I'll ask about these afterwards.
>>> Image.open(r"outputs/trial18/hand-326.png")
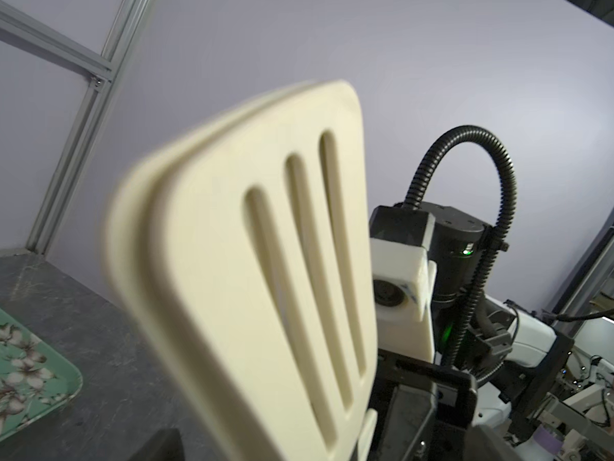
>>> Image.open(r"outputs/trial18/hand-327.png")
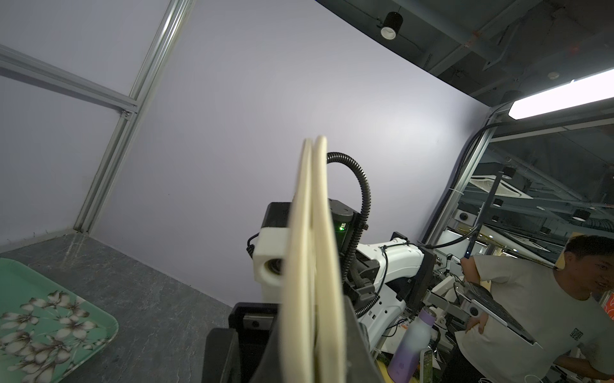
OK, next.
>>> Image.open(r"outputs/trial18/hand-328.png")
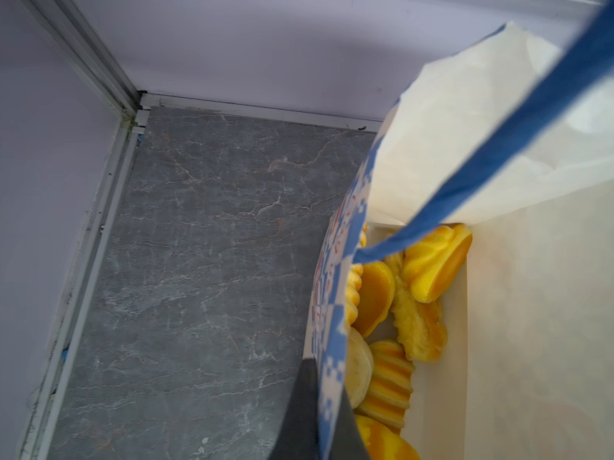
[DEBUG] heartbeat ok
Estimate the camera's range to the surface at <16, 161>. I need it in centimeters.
29.6
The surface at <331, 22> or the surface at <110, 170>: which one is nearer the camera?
surface at <331, 22>
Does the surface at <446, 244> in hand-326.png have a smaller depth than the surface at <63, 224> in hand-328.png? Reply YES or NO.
YES
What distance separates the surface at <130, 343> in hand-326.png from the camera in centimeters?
65.1
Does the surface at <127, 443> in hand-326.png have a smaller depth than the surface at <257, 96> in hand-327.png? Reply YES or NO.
YES
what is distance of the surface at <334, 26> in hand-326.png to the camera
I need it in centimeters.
69.7
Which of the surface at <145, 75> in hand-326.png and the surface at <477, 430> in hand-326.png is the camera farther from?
surface at <145, 75> in hand-326.png
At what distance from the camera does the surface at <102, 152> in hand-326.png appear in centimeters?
77.9
